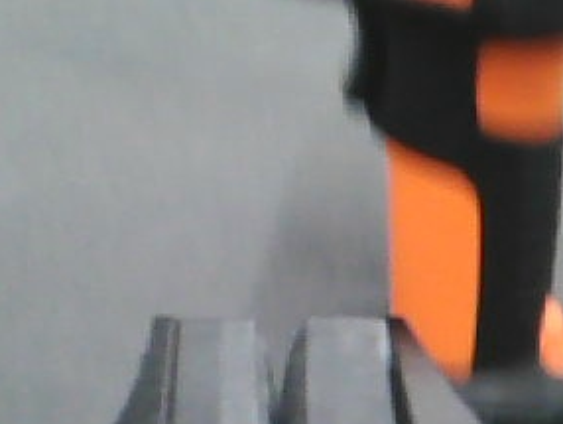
[request] I need the actual distance from the spot at pixel (304, 320) to the spot at pixel (479, 125), not the on-screen one. Measure in millimetres. No need to be exact.
[reply] Approx. 124 millimeters
[request] Say which is more distant from the camera: the spot at pixel (410, 141) or the spot at pixel (304, 320).
[reply] The spot at pixel (304, 320)
[request] Estimate the extra distance from the camera to the spot at pixel (540, 245) compared with the spot at pixel (434, 10). Measure in millimetres. No need to be exact.
[reply] Approx. 47 millimeters
[request] Tell me the distance from the camera to the spot at pixel (109, 20). Measure in millimetres. No need to be exact.
[reply] Approx. 581 millimeters
[request] In this picture, how far from the camera is the spot at pixel (479, 125)? Measure in millimetres. No need to be exact.
[reply] Approx. 239 millimeters
[request] Give the 3D distance separating the spot at pixel (434, 10) and the spot at pixel (178, 353). Measure in millimetres. No need to be exact.
[reply] Approx. 131 millimeters
